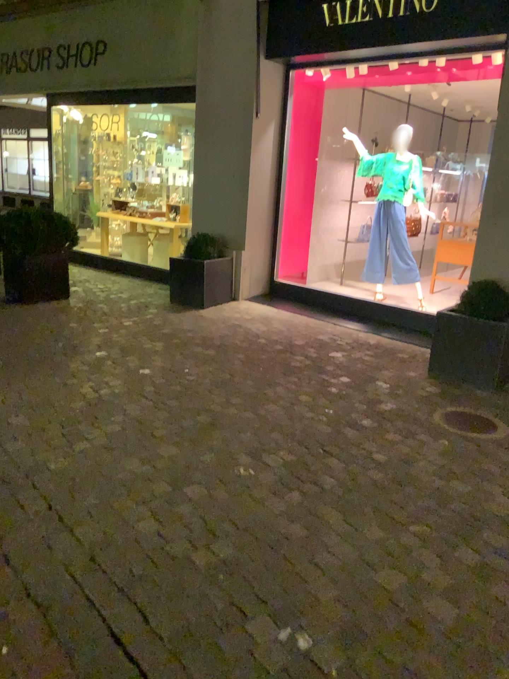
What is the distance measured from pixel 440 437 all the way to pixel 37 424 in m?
2.28

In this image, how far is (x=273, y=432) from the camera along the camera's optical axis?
3.19 m

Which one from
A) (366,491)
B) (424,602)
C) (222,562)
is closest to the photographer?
(424,602)

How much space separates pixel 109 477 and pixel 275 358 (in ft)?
6.61

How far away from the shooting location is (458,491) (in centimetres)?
267

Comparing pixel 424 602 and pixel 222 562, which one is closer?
pixel 424 602

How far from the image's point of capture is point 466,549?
225cm

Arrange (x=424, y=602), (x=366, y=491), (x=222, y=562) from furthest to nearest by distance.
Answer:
(x=366, y=491) > (x=222, y=562) > (x=424, y=602)

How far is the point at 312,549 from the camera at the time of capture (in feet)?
7.21

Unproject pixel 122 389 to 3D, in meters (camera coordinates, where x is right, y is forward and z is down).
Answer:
(-0.86, 3.67, 0.38)

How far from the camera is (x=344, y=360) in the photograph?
4430 mm

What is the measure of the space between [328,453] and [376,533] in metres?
0.69

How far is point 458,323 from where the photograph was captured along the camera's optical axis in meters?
4.11

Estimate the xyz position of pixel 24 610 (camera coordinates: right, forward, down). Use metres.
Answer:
(-0.75, 1.82, 0.90)

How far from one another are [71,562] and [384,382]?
8.47 ft

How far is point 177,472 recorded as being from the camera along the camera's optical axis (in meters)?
2.72

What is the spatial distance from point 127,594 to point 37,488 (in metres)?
0.83

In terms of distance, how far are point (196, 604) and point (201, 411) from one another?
1.60 meters

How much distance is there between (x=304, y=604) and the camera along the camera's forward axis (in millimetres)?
1912

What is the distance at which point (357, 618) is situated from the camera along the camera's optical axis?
1862 mm

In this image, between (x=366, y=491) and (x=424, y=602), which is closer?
(x=424, y=602)

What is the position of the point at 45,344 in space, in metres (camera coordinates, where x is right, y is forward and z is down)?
(-1.65, 4.43, 0.10)
